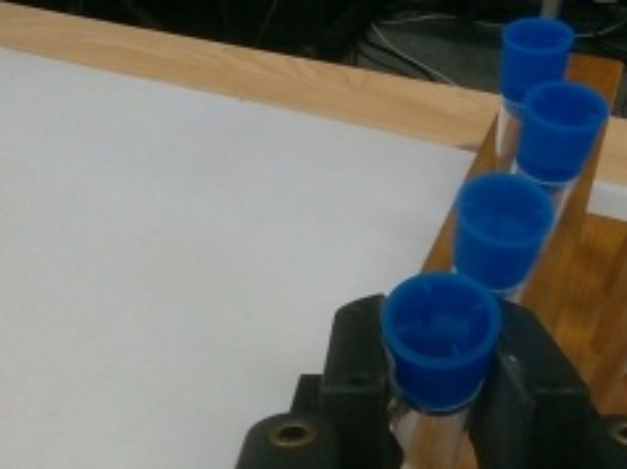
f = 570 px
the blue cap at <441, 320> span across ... 0.016 m.
